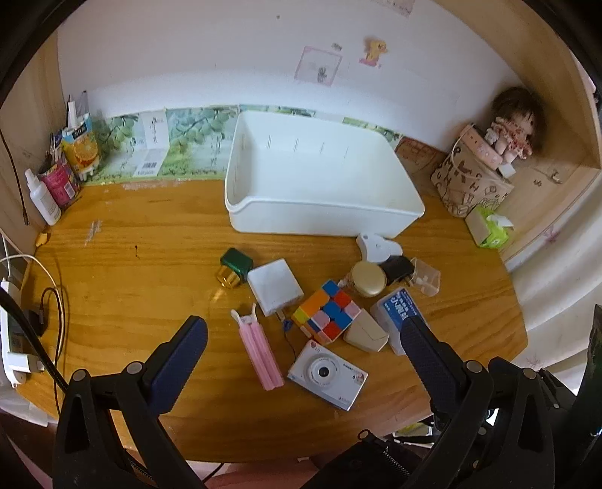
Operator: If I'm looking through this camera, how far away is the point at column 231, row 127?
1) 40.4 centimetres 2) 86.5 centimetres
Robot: 1
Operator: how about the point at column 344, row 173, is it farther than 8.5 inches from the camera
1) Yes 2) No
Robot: 1
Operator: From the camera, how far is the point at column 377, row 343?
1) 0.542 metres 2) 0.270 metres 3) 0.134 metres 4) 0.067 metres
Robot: 2
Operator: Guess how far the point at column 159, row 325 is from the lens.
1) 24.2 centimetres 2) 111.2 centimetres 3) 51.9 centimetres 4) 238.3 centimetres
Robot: 1
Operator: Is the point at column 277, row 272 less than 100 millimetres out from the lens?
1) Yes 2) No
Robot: 2
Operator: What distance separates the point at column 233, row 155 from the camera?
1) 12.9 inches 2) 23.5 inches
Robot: 1
